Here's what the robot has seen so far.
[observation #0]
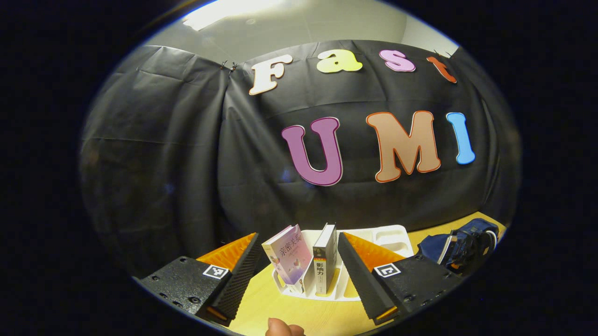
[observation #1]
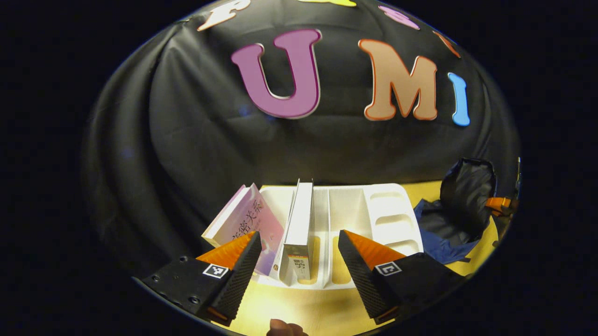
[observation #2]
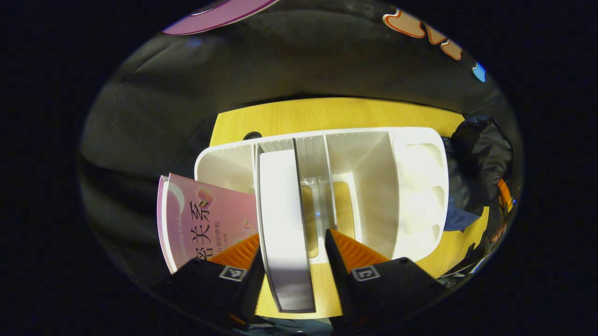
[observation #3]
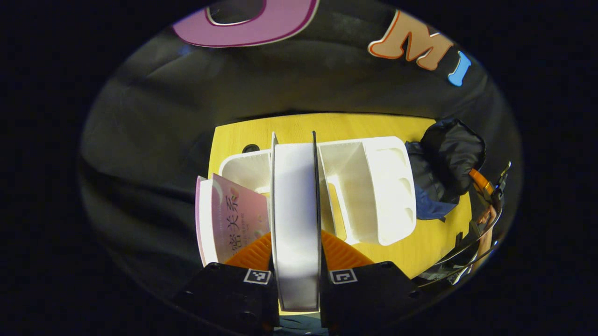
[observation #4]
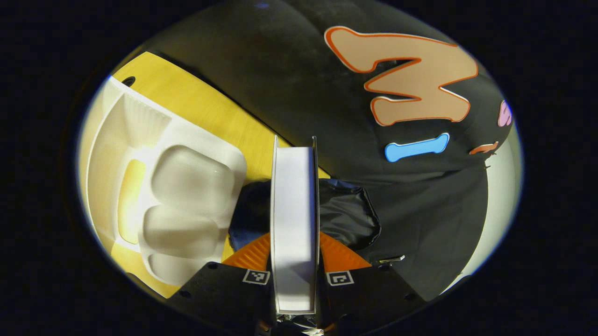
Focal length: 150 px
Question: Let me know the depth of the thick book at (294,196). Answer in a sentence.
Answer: Relative to the camera, the thick book at (294,196) sits at a depth of 4.3 inches.

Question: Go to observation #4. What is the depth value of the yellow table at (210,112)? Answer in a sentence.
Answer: The yellow table at (210,112) is at a depth of 12.3 inches.

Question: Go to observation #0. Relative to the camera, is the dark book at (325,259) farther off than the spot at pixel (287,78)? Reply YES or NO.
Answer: NO

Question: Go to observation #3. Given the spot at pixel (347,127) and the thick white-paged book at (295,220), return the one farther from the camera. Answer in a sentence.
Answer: Depth comparison of the spot at pixel (347,127) and the thick white-paged book at (295,220): the farther is the spot at pixel (347,127).

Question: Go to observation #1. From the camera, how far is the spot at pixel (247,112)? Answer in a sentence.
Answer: The spot at pixel (247,112) is at a depth of 17.5 inches.

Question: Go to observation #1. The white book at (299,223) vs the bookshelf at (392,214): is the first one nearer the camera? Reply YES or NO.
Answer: YES

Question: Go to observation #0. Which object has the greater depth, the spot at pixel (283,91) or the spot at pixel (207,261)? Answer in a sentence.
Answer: Between the spot at pixel (283,91) and the spot at pixel (207,261), the object deeper in the scene is the spot at pixel (283,91).

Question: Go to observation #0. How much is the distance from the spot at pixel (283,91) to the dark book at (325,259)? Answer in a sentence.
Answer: From the spot at pixel (283,91) to the dark book at (325,259) it is 30.9 inches.

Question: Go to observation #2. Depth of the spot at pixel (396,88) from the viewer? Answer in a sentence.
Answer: The distance from the camera to the spot at pixel (396,88) is 12.0 inches.

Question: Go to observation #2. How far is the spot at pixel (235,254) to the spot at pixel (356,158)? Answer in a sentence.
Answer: Between the spot at pixel (235,254) and the spot at pixel (356,158), the distance is 9.0 inches.

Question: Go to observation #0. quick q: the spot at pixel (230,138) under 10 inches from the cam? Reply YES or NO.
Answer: NO

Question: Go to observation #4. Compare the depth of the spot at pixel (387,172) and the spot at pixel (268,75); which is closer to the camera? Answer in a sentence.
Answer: Comparing the spot at pixel (387,172) with the spot at pixel (268,75), the nearer to the camera is the spot at pixel (268,75).

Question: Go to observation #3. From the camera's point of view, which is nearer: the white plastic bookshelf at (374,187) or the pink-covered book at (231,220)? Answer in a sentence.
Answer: When the white plastic bookshelf at (374,187) and the pink-covered book at (231,220) are compared by distance to the camera, the closer is the pink-covered book.

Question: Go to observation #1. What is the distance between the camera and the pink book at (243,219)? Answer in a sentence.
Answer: The pink book at (243,219) has a depth from the camera of 8.7 inches.

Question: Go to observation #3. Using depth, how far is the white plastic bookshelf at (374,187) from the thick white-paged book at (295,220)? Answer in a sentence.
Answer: From the white plastic bookshelf at (374,187) to the thick white-paged book at (295,220) it is 7.2 inches.

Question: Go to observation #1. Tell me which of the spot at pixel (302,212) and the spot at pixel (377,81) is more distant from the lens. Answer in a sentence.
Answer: When the spot at pixel (302,212) and the spot at pixel (377,81) are compared by camera distance, the farther is the spot at pixel (377,81).

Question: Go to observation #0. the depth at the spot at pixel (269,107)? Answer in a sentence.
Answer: The distance from the camera to the spot at pixel (269,107) is 26.9 inches.

